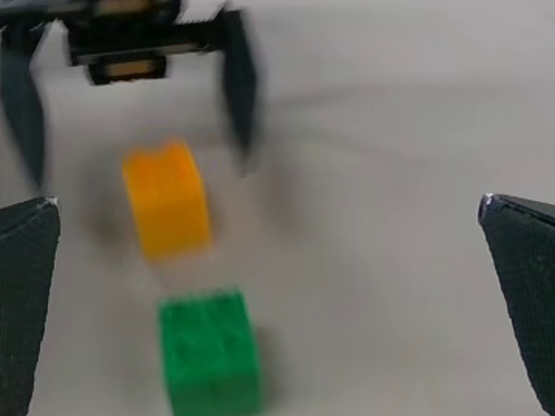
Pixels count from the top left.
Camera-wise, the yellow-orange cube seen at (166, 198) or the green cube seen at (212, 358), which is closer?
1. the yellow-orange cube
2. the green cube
2
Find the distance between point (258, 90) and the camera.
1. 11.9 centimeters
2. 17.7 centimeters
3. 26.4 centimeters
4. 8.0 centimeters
3
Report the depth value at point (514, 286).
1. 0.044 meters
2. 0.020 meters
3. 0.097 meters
3
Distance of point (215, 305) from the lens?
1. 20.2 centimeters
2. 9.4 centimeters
1
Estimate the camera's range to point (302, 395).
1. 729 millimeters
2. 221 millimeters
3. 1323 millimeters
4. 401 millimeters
2
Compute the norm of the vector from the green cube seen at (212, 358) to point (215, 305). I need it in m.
0.018 meters
